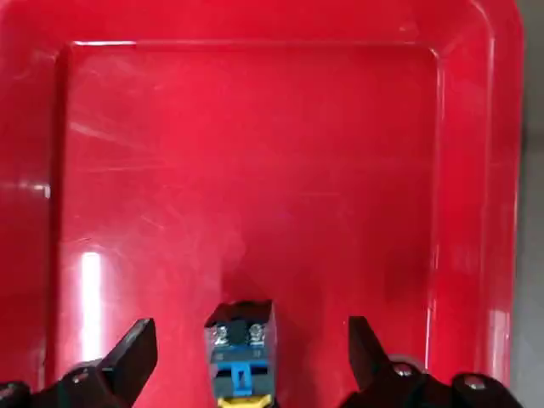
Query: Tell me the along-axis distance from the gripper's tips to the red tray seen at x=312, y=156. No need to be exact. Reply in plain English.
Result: The gripper's remaining advance to be level with the red tray is 3 centimeters.
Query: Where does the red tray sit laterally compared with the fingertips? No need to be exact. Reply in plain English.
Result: Measured left/right from the fingertips, the red tray sits 3 centimeters right.
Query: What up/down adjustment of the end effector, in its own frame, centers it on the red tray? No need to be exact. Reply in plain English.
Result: Aligning the fingers with the red tray, as seen in the wrist camera, takes a vertical move of 8 centimeters up.
